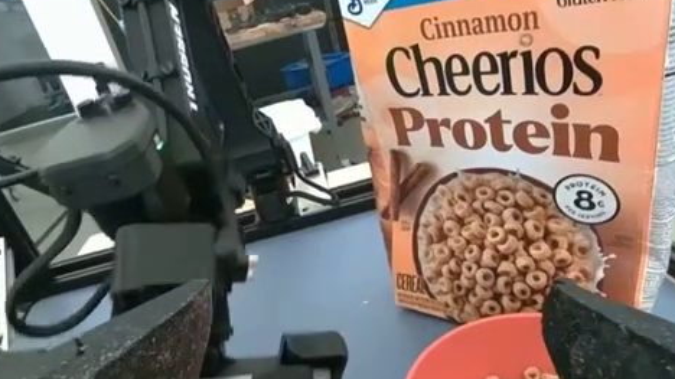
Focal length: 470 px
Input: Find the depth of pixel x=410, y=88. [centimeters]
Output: About 34.7 cm.
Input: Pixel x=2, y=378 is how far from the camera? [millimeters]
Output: 60 mm or so.
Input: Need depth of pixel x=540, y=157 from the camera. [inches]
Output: Depth: 12.6 in.
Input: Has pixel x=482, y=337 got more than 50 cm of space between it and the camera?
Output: no
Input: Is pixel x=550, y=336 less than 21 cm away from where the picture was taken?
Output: yes
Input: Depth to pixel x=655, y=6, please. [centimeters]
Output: I'd say 23.5 cm.
